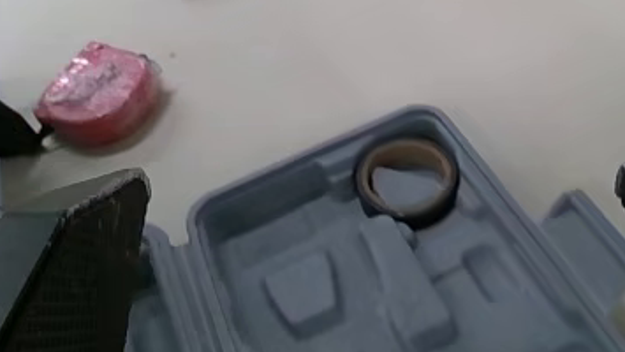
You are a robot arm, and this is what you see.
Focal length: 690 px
> Is the tape roll near (x=411, y=152) narrower than a width of 0.09 meters?
Options: No | Yes
Yes
> Which side of the image should the tape roll near (x=411, y=152) move toward to become horizontally centred?
Options: left | right
left
